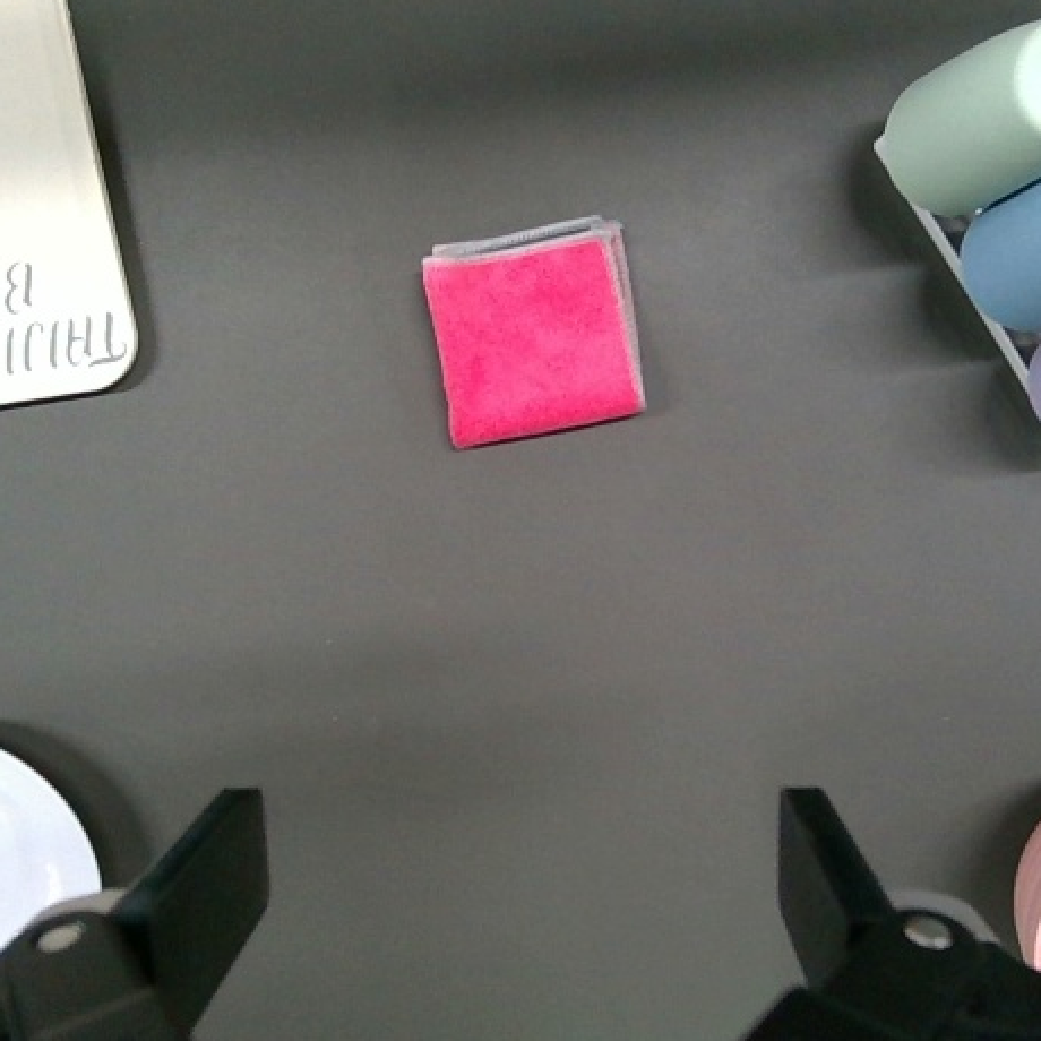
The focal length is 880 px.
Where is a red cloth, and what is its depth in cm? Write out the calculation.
Position in the image: (535, 324)
Edge pixels: (518, 234), (552, 430)
Apparent size = sqrt((552 - 518)^2 + (430 - 234)^2) = 199 px
True size ≈ 12.1 cm
Distance = focal length * true size / apparent size = 880 * 12.1 / 199 = 53.5 cm
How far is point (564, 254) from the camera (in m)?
0.524
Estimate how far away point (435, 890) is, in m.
0.598
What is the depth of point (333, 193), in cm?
53.7
